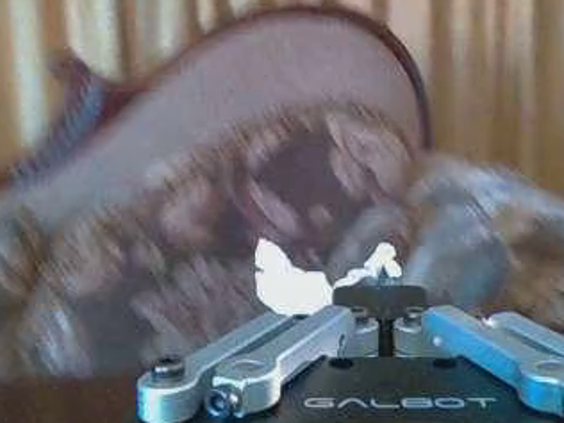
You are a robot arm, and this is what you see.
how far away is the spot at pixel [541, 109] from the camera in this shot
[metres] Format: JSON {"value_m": 2.19}
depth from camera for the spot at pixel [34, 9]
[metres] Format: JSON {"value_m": 1.92}
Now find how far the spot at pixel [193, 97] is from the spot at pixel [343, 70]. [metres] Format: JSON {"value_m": 0.33}
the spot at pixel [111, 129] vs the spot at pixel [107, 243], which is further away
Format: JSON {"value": "spot at pixel [111, 129]"}
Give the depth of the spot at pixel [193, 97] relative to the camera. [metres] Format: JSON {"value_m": 1.50}
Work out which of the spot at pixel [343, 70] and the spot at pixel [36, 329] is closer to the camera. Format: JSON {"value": "spot at pixel [36, 329]"}
